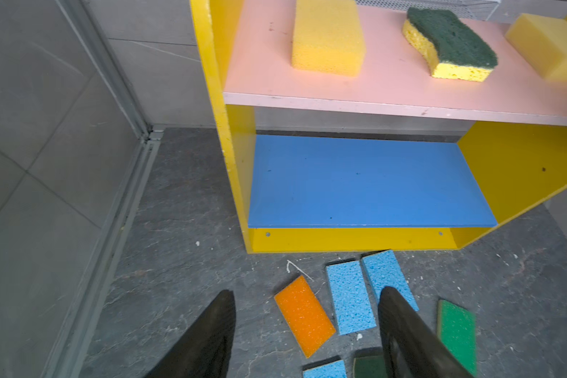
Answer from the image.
Which of the yellow sponge at x=328, y=48 or the orange-topped sponge at x=304, y=314 could a straight wire from the camera reach only using the longer length? Answer: the orange-topped sponge
Coming at the green sponge at x=456, y=318 from the side opposite the yellow sponge at x=328, y=48: is that the left or right in the camera image? Answer: right
For someone facing the camera, would it be right to tell them the green sponge at x=456, y=318 is on their right compared to the orange-topped sponge at x=304, y=314? Answer: no
Comparing closeness to the camera, which of these claims is accurate: the orange-topped sponge at x=304, y=314 is nearer or the yellow sponge at x=328, y=48 is nearer? Answer: the yellow sponge is nearer
